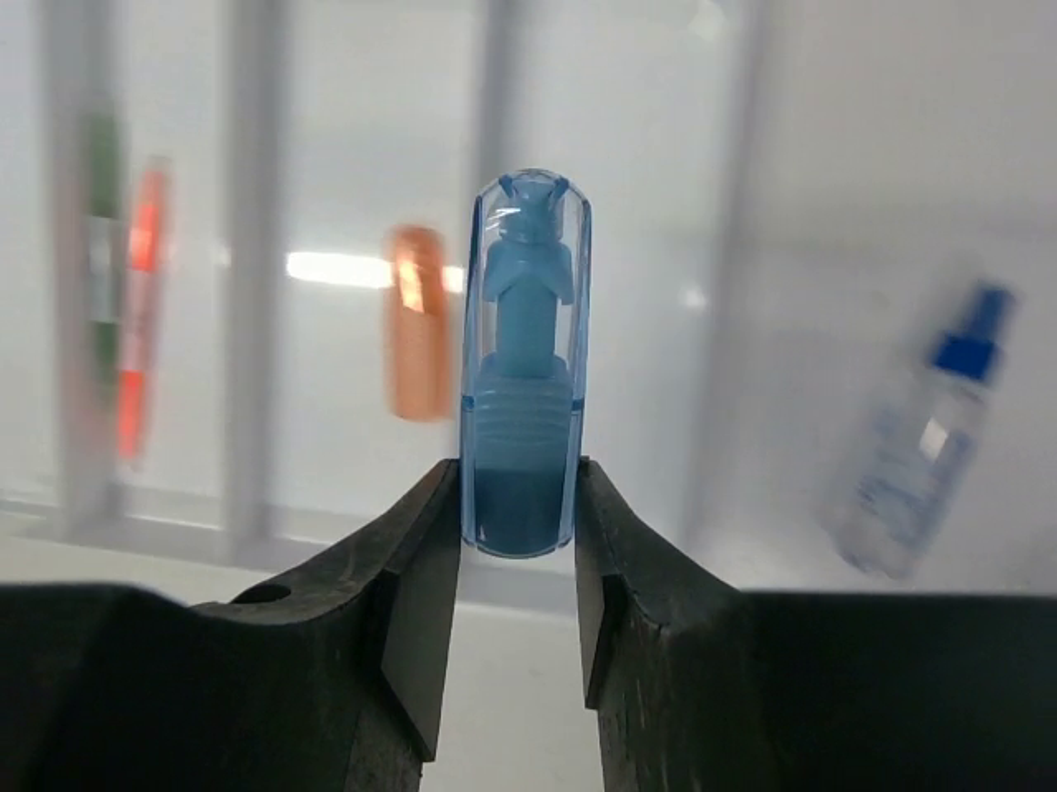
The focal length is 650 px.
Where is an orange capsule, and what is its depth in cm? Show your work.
Location: (417, 301)
Edges: (417, 226), (417, 419)
Size in pixels = 419 - 226 = 193 px
True size ≈ 8.5 cm
Distance from the camera = focal length * true size / size in pixels = 650 * 8.5 / 193 = 28.6 cm
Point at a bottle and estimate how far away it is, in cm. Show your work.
Location: (882, 515)
Edges: (878, 401), (974, 448)
Size in pixels = sqrt((974 - 878)^2 + (448 - 401)^2) = 107 px
True size ≈ 4.6 cm
Distance from the camera = focal length * true size / size in pixels = 650 * 4.6 / 107 = 27.9 cm
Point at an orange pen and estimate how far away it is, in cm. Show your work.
Location: (149, 223)
Edges: (127, 459), (153, 161)
Size in pixels = sqrt((153 - 127)^2 + (459 - 161)^2) = 299 px
True size ≈ 14.4 cm
Distance from the camera = focal length * true size / size in pixels = 650 * 14.4 / 299 = 31.3 cm
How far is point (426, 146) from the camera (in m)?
0.28
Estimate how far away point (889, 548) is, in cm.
27.3
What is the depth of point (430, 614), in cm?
9.9
